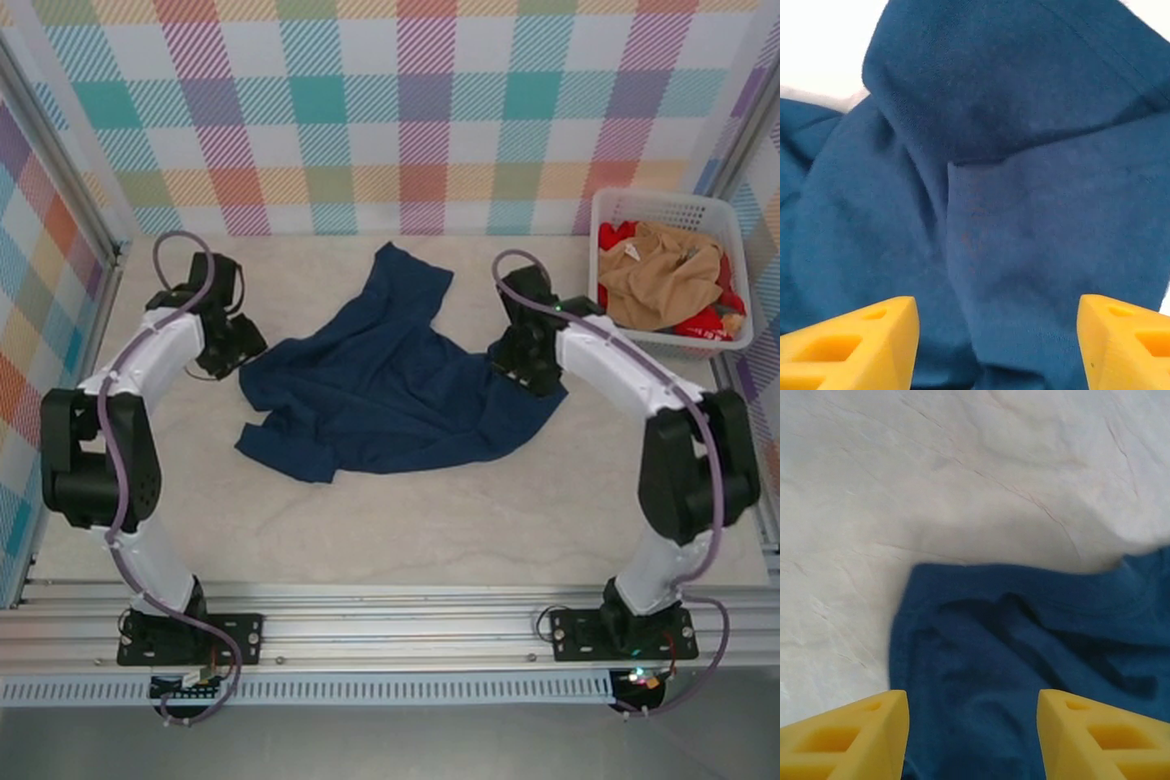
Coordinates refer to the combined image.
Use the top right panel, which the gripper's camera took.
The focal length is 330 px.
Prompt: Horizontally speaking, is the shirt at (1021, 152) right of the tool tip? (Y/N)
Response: Y

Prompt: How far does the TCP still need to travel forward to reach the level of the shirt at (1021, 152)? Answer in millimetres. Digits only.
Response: 89

